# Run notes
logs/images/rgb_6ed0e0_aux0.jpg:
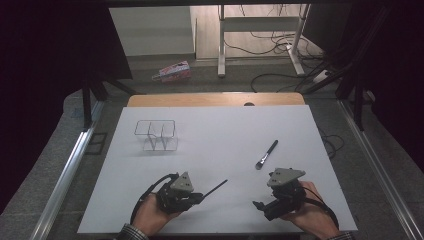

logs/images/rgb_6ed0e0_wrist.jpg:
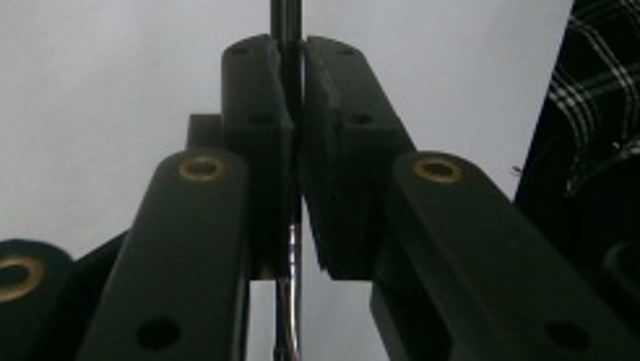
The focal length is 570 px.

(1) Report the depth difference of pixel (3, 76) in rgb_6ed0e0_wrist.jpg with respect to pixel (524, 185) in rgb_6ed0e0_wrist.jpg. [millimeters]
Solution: -89 mm.
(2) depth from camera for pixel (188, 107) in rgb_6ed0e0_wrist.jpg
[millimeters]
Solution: 170 mm.
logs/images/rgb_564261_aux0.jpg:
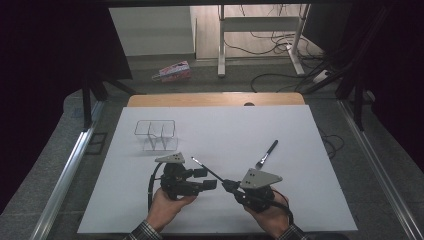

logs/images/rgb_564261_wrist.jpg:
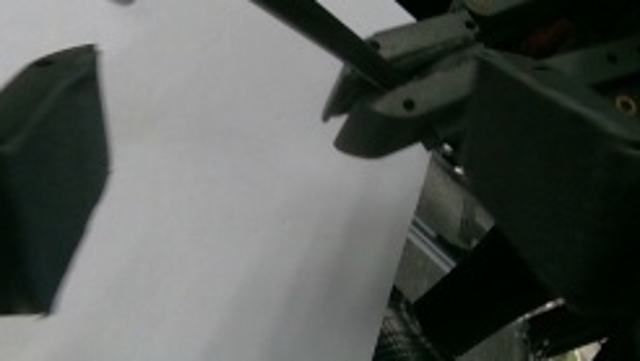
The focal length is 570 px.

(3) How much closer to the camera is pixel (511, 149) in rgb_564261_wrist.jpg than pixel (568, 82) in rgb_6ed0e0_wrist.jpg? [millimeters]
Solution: 164 mm.
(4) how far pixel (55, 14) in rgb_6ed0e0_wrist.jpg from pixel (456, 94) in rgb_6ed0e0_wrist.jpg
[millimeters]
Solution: 133 mm.
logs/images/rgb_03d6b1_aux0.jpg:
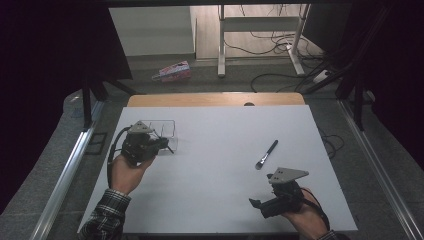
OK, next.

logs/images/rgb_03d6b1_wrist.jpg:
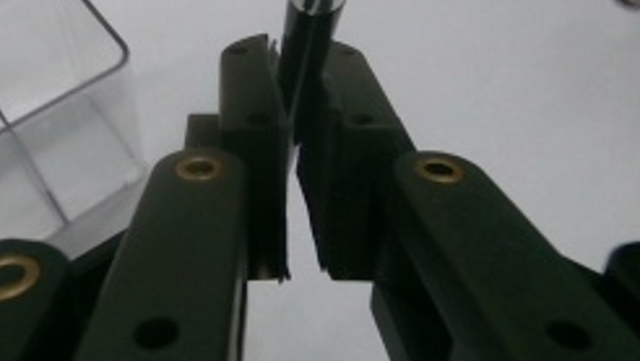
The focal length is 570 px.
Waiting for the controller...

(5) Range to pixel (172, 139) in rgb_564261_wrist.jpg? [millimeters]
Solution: 252 mm.
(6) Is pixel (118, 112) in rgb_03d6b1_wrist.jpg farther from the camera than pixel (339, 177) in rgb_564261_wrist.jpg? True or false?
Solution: False.
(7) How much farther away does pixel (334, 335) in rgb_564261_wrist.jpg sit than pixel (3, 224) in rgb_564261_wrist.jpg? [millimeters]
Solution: 181 mm.
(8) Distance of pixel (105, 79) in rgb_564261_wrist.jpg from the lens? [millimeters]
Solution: 244 mm.
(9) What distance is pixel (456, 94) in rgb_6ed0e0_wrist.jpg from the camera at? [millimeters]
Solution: 191 mm.
